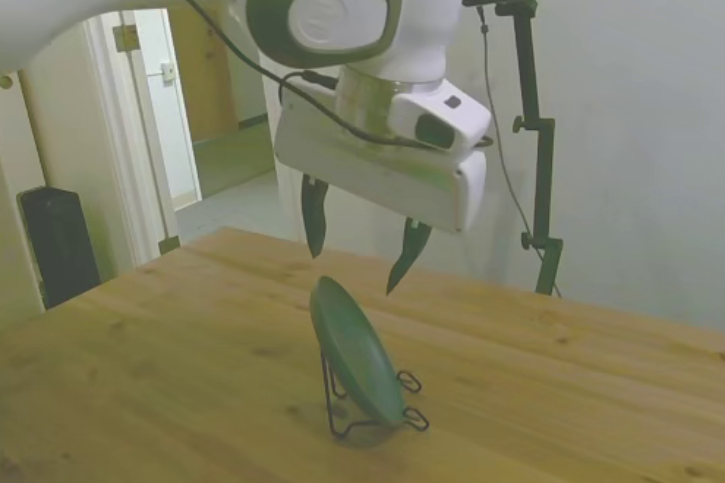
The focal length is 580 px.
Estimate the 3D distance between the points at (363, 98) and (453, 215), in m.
0.12
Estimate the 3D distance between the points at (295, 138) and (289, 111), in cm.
2.6
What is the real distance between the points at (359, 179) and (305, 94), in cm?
9.2
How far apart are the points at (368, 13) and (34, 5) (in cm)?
21.3
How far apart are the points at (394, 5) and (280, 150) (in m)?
0.21
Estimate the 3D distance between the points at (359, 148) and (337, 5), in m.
0.16
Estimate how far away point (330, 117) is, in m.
0.52
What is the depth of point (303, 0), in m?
0.38
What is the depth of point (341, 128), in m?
0.51
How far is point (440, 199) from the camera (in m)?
0.48
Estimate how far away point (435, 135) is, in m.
0.45
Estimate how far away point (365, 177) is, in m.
0.52
